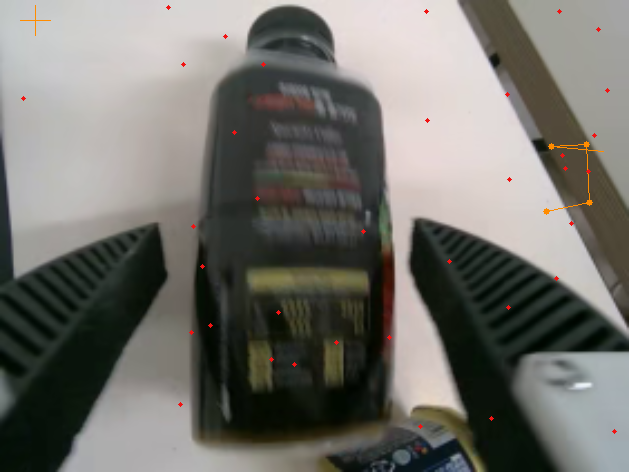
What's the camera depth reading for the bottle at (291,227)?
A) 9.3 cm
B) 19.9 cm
A
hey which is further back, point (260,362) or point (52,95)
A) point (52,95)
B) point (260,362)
A
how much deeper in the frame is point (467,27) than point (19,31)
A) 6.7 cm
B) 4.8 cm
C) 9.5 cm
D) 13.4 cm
C
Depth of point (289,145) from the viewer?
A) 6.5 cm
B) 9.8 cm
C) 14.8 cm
B
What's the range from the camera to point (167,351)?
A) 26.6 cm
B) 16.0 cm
B
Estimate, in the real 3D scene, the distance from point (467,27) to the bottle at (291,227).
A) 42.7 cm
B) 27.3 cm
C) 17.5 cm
B
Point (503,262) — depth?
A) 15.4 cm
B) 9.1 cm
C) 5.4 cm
B
